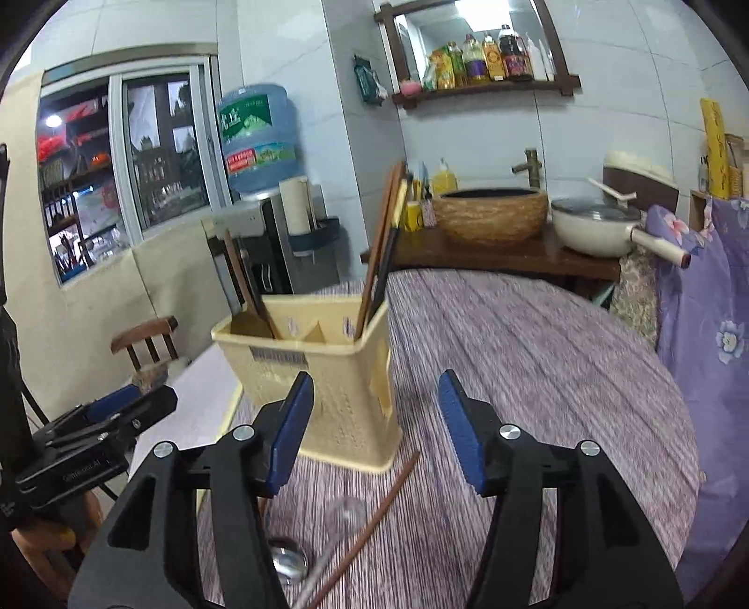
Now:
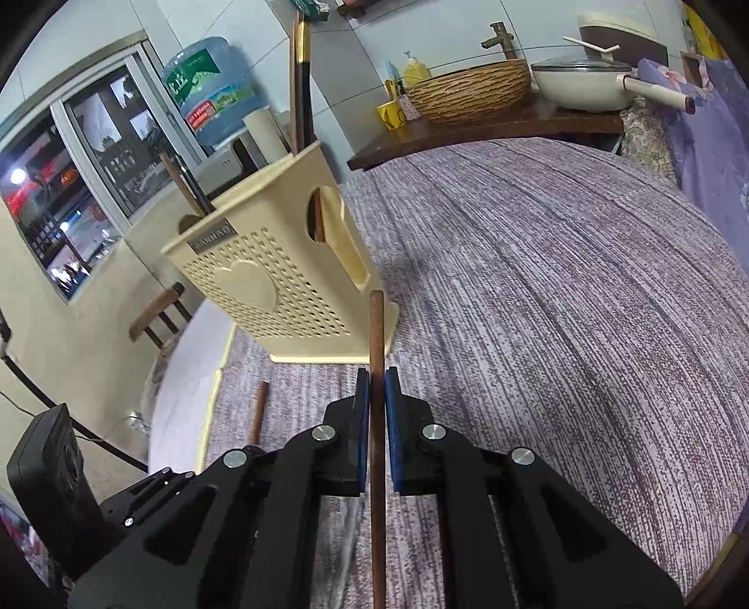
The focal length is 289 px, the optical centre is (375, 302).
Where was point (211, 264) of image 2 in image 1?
[265, 371]
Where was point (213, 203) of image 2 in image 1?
[265, 300]
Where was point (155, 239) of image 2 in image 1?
[161, 263]
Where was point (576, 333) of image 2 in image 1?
hidden
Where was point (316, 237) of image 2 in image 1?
[369, 386]
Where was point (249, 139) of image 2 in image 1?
[279, 205]
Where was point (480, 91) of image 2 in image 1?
[501, 221]
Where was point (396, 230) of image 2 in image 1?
[405, 355]
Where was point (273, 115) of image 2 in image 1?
[307, 188]
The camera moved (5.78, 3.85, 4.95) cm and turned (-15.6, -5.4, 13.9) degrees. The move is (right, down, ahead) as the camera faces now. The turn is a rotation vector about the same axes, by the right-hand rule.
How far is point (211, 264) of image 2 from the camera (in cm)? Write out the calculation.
In image 1: (265, 371)
Lens distortion: too large to triangulate
Depth ~ 17.6 cm
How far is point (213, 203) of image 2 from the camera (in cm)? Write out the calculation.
In image 1: (265, 300)
Lens distortion: too large to triangulate
Depth ~ 22.1 cm
